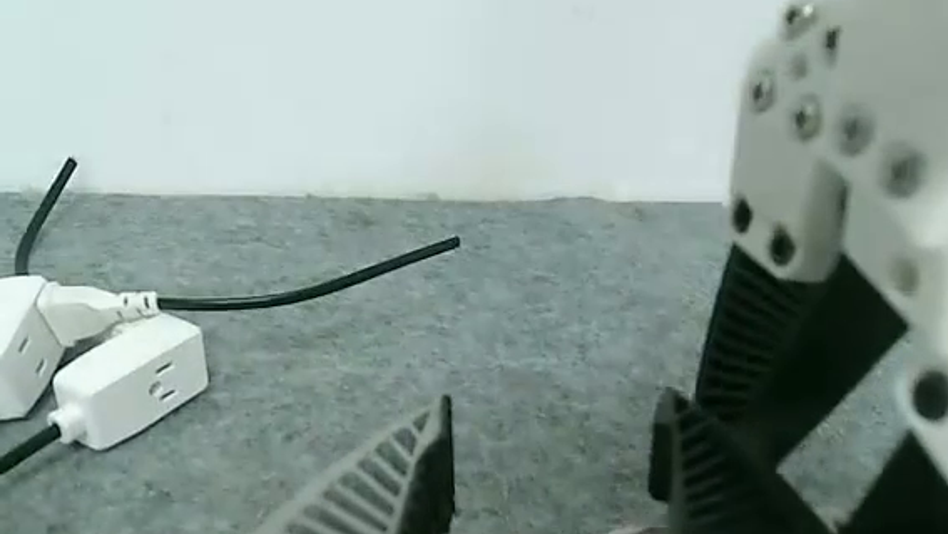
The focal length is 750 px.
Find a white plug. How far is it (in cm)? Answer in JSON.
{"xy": [124, 385], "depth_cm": 26.6}
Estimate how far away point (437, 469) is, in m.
0.115
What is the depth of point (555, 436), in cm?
33.1
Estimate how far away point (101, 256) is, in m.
0.366
